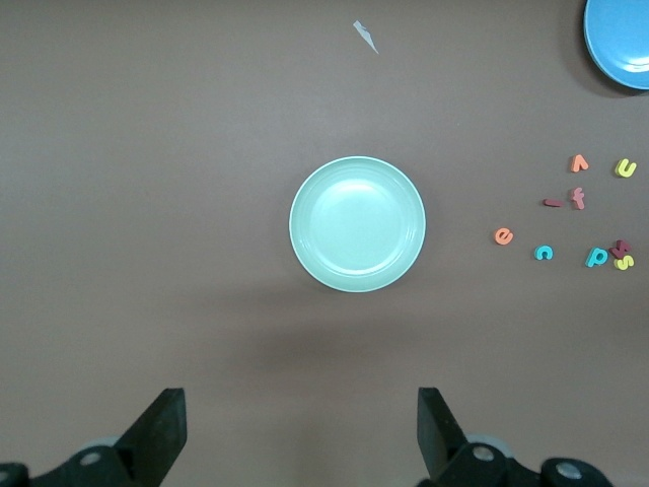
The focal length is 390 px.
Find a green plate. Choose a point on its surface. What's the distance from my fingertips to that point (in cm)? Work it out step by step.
Where the fingertips would meet: pixel (302, 396), depth ≈ 16.4 cm
Green plate: pixel (357, 223), depth ≈ 59.0 cm
Ahead = object depth - fingertip depth = 59.0 - 16.4 = 42.6 cm
Right of the fingertips ≈ 5.5 cm
Down from the fingertips ≈ -9.9 cm
Total distance = √(ahead² + right² + down²) = √(42.6² + 5.5² + (-9.9)²) = 44.1 cm
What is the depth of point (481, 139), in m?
0.58
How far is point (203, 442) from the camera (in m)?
0.64
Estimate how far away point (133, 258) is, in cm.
59.4
